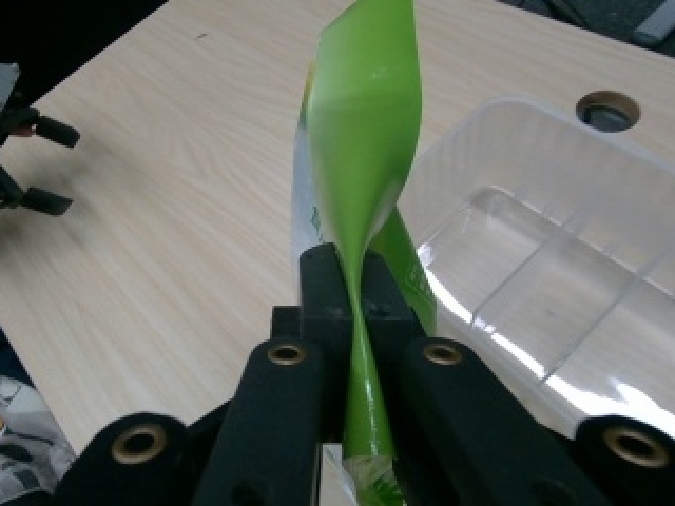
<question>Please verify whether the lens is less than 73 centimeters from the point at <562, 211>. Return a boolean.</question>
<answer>True</answer>
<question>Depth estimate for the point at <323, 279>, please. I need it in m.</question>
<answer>0.092 meters</answer>
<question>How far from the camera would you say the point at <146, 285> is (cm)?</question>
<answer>40.3 centimeters</answer>
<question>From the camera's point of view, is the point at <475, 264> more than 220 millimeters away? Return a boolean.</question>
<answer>True</answer>
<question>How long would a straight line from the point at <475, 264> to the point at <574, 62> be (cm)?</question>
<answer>24.5 centimeters</answer>
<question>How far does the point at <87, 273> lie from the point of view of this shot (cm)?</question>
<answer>41.9 centimeters</answer>
